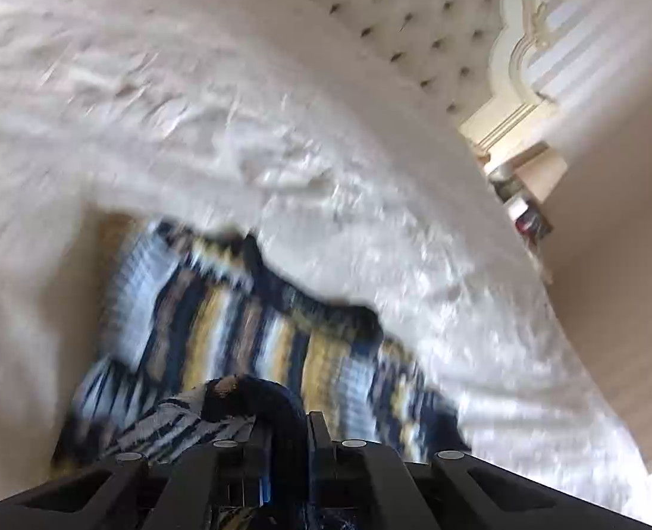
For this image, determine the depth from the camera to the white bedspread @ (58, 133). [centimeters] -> Approximately 35.6 centimeters.
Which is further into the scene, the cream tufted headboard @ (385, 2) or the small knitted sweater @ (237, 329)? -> The cream tufted headboard is deeper.
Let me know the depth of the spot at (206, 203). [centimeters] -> It's 44.7 centimeters away.
